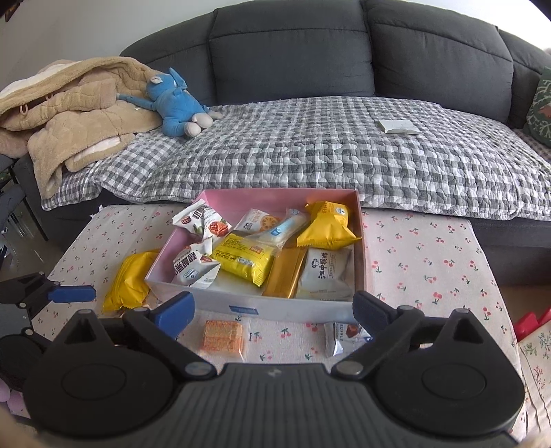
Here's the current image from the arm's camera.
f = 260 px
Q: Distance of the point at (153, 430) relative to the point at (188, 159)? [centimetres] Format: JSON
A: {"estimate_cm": 54.0}
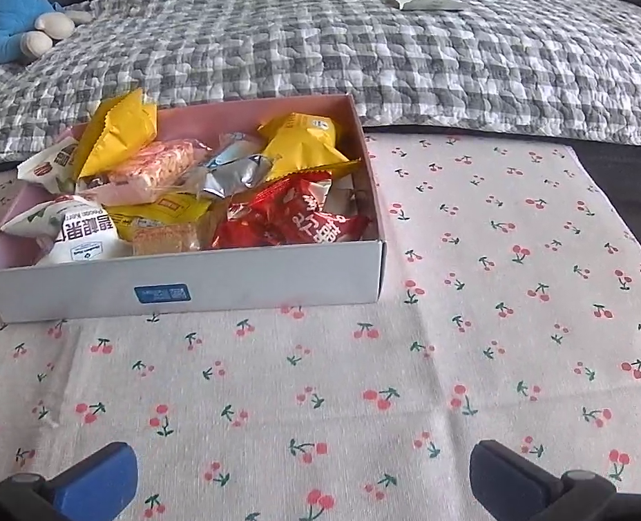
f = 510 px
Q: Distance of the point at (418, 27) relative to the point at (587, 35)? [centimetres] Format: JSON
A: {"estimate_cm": 21.1}
